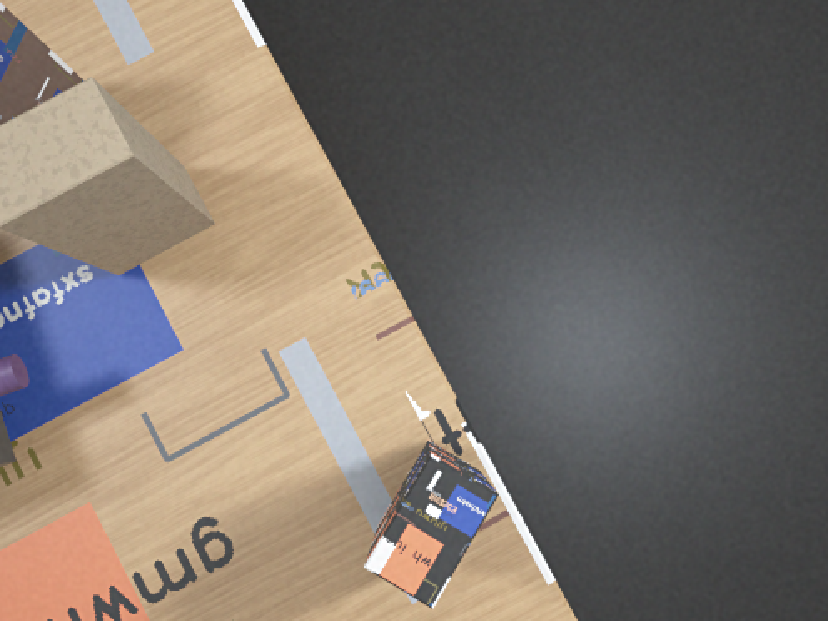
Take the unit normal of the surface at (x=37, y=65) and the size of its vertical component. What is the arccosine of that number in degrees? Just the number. 90
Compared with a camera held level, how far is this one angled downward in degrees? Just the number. 85
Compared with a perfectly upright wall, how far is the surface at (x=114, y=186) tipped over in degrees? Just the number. 0
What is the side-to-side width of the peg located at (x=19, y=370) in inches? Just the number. 0.6
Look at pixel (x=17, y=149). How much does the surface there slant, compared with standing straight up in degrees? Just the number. 90
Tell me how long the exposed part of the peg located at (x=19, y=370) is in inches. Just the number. 1.4
